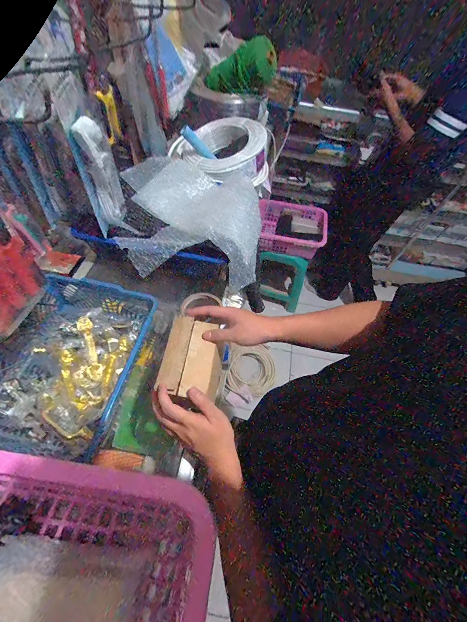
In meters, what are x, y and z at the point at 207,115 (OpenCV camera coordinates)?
(-0.084, -0.618, 0.806)

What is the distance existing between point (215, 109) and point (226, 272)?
604 millimetres

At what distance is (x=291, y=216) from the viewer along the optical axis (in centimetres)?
143.6

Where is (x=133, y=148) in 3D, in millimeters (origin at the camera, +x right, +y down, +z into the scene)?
(-273, -446, 698)

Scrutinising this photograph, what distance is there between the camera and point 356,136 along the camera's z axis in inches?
46.66

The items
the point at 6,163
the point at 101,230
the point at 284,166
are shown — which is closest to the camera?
the point at 6,163

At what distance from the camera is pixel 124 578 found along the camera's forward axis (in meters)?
0.33

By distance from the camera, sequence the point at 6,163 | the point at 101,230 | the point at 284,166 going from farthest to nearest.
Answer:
the point at 284,166 > the point at 101,230 > the point at 6,163

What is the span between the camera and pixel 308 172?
1.42 meters

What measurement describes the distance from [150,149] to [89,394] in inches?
27.24

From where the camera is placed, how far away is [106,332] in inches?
19.01

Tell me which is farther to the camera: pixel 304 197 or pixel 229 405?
pixel 304 197

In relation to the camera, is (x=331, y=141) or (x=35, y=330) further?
(x=331, y=141)

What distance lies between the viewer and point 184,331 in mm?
427

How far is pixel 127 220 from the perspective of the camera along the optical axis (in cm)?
59.9

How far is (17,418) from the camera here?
39.2 centimetres

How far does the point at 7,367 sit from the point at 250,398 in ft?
3.76

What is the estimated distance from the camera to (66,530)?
0.35 meters

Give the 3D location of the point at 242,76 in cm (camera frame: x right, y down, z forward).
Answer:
(2.7, -67.4, 73.1)

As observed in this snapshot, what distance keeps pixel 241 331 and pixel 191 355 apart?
0.292 feet

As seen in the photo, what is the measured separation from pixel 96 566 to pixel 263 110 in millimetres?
1096

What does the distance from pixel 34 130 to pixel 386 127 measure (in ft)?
4.16

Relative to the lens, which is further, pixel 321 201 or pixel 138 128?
pixel 321 201
